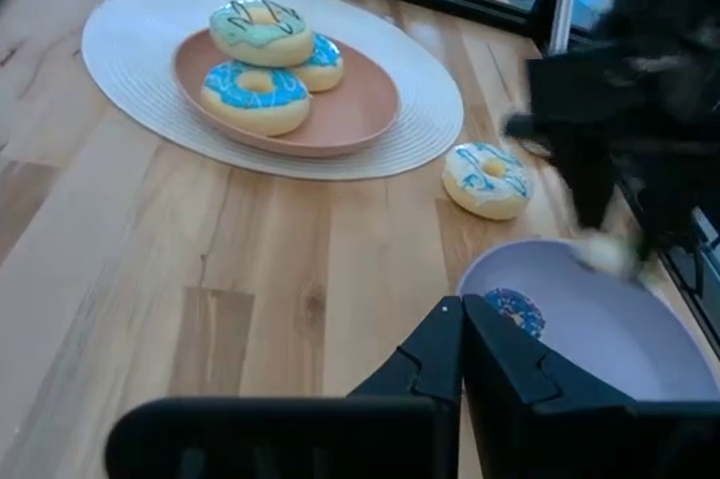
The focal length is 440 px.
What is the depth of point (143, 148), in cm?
31.6
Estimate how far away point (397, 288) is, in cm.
30.4
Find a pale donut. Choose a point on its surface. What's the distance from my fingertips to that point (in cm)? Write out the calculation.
Where the fingertips would meet: pixel (464, 317), depth ≈ 11.0 cm
Pale donut: pixel (261, 32), depth ≈ 34.7 cm
Forward = object depth − fingertip depth = 34.7 − 11.0 = 23.7 cm
Right of the fingertips ≈ -14.0 cm
Down from the fingertips ≈ -18.6 cm
Distance = √(forward² + right² + down²) = √(23.7² + (-14.0)² + (-18.6)²) = 33.2 cm
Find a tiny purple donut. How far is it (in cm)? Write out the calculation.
Location: (506, 299)
Edge pixels: (493, 291), (543, 326)
Apparent span = √((543 − 493)² + (326 − 291)²) = 61 px
Physical span ≈ 4.1 cm
Depth = focal length × physical span / apparent span = 440 × 4.1 / 61 = 29.6 cm
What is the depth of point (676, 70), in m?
0.206
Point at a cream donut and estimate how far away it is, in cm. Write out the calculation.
Location: (485, 180)
Edge pixels: (446, 165), (530, 197)
Apparent span = √((530 − 446)² + (197 − 165)²) = 90 px
Physical span ≈ 7.8 cm
Depth = focal length × physical span / apparent span = 440 × 7.8 / 90 = 38.1 cm
